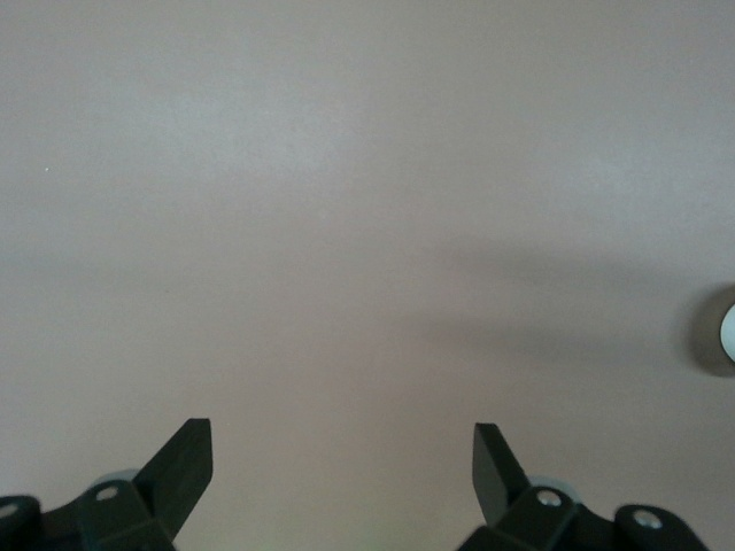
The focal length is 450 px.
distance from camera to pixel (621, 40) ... 19 inches
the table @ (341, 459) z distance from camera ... 24 inches
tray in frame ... no
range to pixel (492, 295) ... 22 inches
